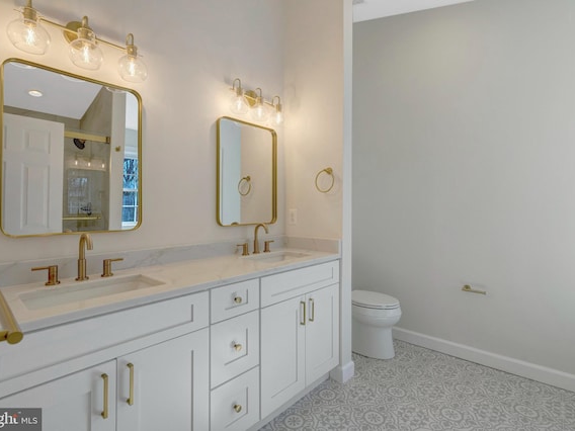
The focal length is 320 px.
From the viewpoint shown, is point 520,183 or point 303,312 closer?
point 303,312

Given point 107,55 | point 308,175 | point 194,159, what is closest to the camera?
point 107,55

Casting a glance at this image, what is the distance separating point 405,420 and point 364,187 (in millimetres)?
1944

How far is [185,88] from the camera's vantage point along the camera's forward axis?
6.33ft

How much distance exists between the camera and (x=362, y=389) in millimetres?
2153

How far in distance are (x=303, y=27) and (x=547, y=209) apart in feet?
7.28

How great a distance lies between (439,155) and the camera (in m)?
2.68

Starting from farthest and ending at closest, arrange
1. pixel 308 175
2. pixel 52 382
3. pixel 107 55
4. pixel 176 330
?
pixel 308 175, pixel 107 55, pixel 176 330, pixel 52 382

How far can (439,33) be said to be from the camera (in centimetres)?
267

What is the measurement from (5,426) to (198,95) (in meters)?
1.73

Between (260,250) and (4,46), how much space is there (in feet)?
5.60

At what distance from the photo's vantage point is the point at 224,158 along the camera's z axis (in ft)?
7.02

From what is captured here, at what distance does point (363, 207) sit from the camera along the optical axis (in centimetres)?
313

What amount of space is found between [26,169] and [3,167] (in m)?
0.07

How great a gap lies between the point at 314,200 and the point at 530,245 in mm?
1599

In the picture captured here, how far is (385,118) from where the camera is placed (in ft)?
9.76

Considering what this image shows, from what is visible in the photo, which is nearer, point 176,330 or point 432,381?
point 176,330

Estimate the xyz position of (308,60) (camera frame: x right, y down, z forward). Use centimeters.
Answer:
(16, -117, 242)

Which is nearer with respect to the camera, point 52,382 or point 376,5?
point 52,382

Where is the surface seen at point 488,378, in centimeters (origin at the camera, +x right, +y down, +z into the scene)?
(144, 117, 227)

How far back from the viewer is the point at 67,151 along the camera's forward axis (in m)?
1.50

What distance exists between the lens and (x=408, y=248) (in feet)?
9.39

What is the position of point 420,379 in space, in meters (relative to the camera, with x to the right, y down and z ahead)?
(0.95, 1.17, 2.26)
